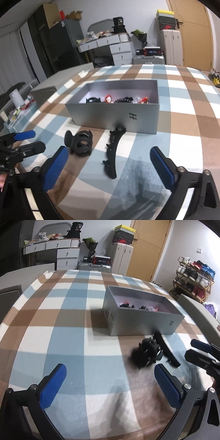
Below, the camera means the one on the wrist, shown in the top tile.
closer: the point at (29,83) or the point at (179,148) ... the point at (179,148)
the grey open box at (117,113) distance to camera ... 17 cm
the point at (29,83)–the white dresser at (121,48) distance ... 170 cm
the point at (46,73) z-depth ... 236 cm
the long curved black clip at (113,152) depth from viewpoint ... 15 cm
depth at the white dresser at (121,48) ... 148 cm
